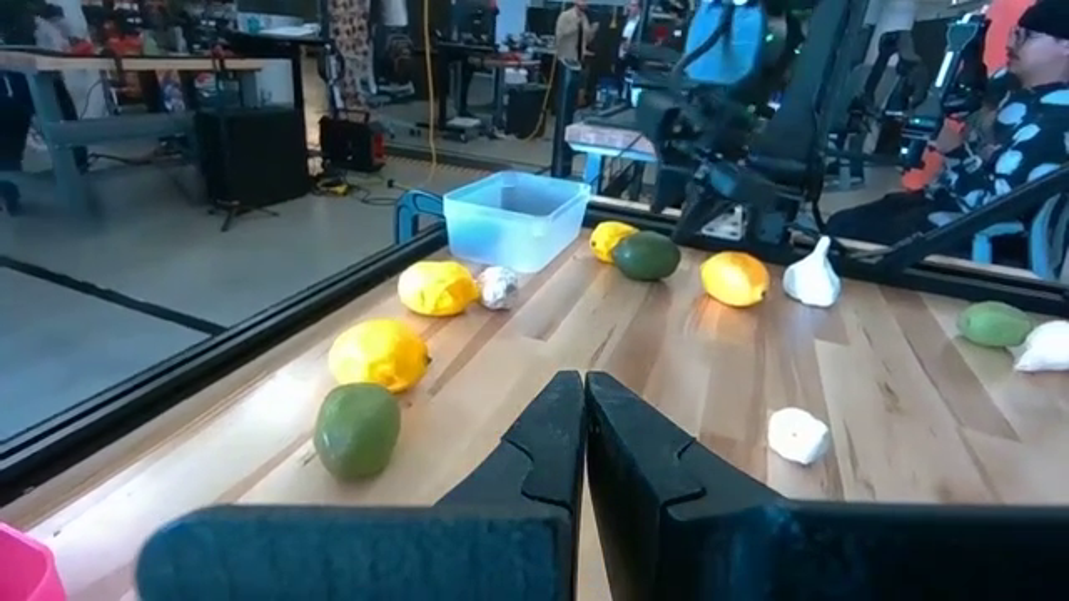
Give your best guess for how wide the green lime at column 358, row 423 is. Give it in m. Approx. 0.044 m.
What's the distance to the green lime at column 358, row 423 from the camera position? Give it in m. Approx. 0.291 m.
